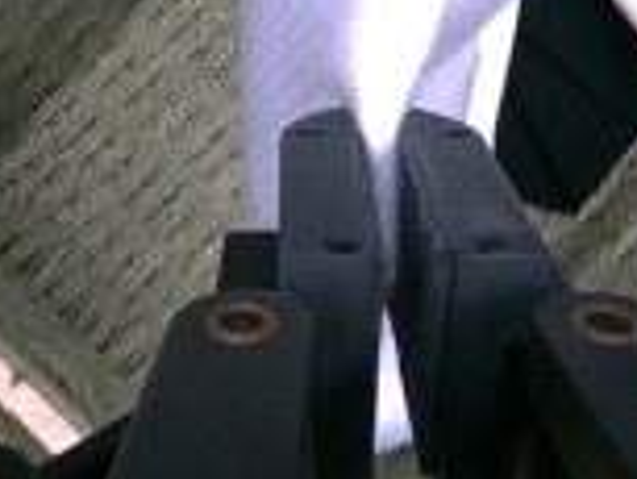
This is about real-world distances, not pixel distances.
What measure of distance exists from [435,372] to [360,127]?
4.2 centimetres

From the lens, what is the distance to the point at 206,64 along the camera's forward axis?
1.052 ft

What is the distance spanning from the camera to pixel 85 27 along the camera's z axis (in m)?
0.319

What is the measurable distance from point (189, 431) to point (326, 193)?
0.038 metres

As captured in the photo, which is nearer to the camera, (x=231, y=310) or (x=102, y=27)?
(x=231, y=310)

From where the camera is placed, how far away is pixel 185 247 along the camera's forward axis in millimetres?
325

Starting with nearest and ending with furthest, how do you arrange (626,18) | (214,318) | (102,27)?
(214,318) → (626,18) → (102,27)

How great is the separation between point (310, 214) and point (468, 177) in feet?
0.065

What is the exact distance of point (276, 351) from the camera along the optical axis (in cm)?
7.3

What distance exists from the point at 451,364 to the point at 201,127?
0.247 metres

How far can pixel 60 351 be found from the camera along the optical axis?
0.290 metres

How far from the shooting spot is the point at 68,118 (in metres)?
0.321

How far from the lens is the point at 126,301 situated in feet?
1.071

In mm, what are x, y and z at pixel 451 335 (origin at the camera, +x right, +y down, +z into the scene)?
(13, 9, 86)

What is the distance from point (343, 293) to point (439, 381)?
0.013 meters

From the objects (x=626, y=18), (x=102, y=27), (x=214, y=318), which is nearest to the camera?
(x=214, y=318)

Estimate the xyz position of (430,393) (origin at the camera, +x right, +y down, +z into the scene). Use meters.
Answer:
(0.011, 0.015, 0.089)

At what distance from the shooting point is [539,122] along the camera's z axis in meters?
0.311

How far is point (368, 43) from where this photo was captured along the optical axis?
0.387ft

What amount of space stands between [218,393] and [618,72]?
0.270 meters

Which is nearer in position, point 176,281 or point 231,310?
point 231,310

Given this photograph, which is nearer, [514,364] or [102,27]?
[514,364]

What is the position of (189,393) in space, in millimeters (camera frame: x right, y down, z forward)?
(-10, 12, 69)
